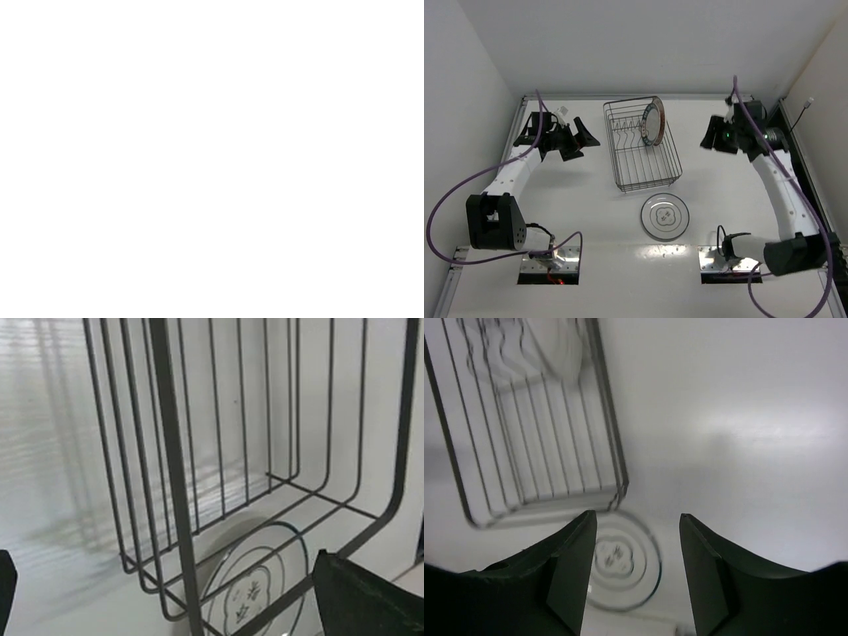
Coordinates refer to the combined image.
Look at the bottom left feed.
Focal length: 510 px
Operator: Is the grey-ringed plate at (250, 602) further left than the gripper is?
Robot: No.
Operator: How far is the grey-ringed plate at (250, 602) in front of your fingers, counting only the gripper's forward direction in meters?
Robot: 0.163
